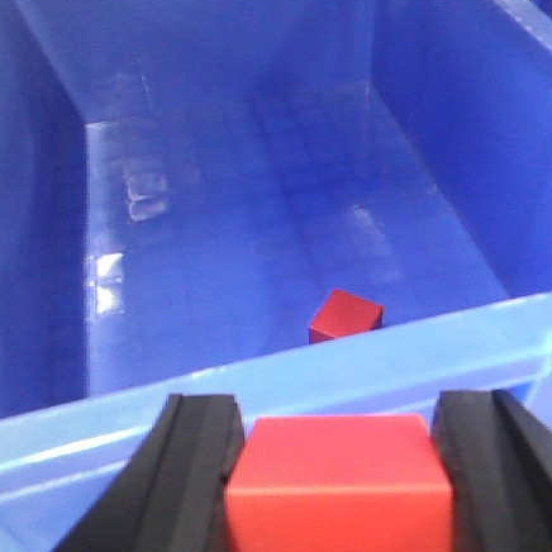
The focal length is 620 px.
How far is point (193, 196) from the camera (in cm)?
52.2
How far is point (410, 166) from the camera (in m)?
0.542
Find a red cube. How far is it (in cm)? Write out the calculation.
Position in the image: (347, 315)
Edge pixels: (312, 319), (378, 304)
Size in the image = √((378 − 312)² + (319 − 304)²) = 68 px
True size ≈ 4.1 cm
Depth = focal length × true size / size in the image = 620 × 4.1 / 68 = 37.4 cm
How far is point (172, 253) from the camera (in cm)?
47.4
